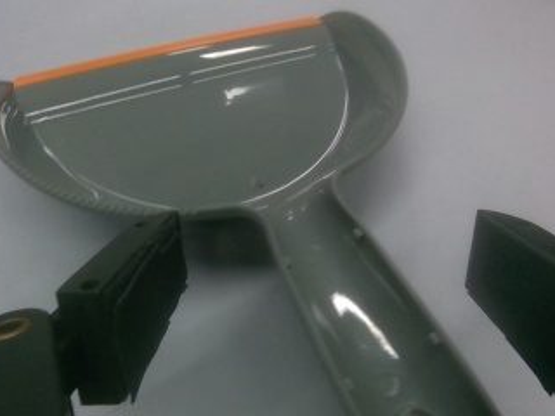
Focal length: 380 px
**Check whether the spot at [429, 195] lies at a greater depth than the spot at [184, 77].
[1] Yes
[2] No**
2

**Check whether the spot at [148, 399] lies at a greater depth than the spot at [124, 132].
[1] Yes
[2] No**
2

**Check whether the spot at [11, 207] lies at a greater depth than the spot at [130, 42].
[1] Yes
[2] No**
2

